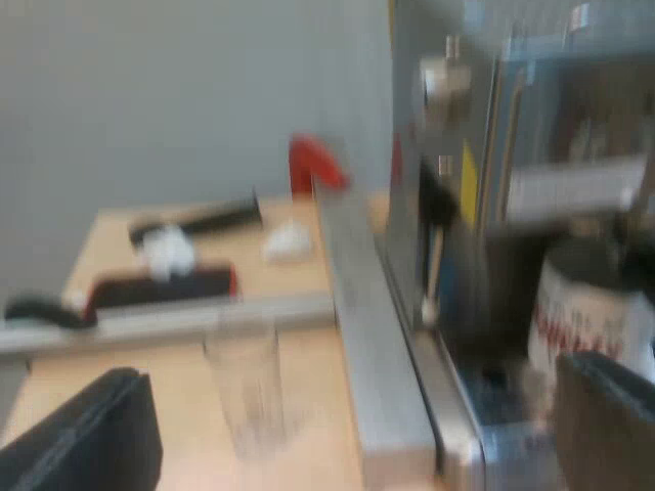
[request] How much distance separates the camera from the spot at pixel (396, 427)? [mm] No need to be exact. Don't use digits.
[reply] Four hundred thirty-four millimetres
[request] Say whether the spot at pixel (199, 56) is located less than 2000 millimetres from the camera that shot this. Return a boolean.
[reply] True
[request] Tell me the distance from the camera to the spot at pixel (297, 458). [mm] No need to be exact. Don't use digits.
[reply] Four hundred seventy-one millimetres
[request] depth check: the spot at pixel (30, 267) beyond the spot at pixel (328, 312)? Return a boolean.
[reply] True
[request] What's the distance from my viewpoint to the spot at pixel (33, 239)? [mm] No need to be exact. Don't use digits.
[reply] Eight hundred sixty-four millimetres
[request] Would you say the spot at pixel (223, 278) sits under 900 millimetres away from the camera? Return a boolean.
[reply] True
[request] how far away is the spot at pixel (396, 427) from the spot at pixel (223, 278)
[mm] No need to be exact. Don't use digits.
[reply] Two hundred eighty-one millimetres
